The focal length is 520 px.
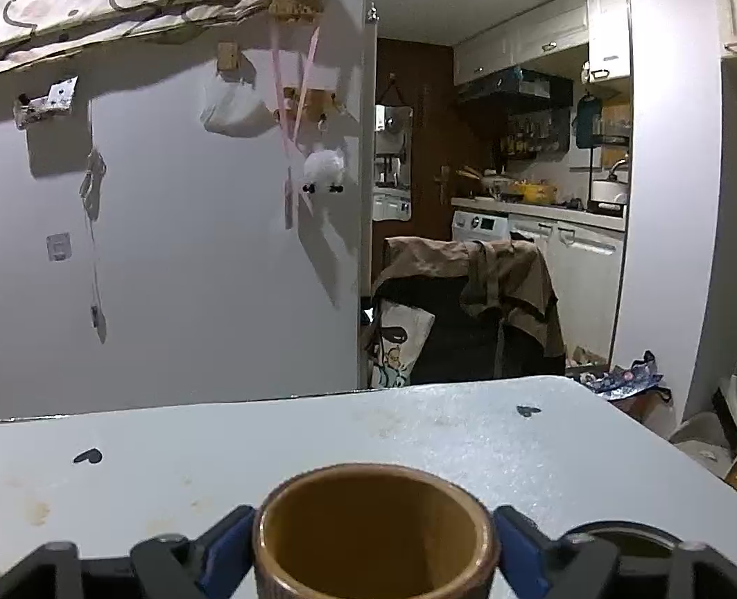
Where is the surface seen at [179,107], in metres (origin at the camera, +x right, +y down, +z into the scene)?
(-0.388, -0.412, 0.972)

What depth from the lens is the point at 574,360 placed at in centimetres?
207.7

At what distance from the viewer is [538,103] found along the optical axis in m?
2.792

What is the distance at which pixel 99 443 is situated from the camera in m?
0.410

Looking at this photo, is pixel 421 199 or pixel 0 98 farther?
pixel 421 199

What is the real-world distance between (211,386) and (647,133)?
63.61 inches

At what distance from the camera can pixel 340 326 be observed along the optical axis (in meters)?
1.159

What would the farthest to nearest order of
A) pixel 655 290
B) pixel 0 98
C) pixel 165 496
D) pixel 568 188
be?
pixel 568 188 → pixel 655 290 → pixel 0 98 → pixel 165 496

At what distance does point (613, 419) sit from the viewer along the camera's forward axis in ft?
1.555

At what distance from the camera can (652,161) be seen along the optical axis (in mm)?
1564

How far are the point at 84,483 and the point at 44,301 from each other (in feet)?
2.668

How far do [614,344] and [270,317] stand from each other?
53.30 inches

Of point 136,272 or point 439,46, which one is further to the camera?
point 439,46

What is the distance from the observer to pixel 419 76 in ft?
10.425

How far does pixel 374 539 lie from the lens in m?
0.149

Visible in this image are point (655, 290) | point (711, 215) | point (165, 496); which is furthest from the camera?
point (655, 290)

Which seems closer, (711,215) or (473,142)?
(711,215)

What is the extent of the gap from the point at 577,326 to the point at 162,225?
1688mm

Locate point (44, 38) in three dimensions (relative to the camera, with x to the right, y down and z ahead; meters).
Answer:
(-0.668, -0.582, 0.823)

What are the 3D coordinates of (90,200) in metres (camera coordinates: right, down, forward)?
(-0.582, -0.230, 0.968)

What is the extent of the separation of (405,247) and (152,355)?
1.981 ft

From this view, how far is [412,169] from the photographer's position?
331.3 cm

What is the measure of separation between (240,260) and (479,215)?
2093mm
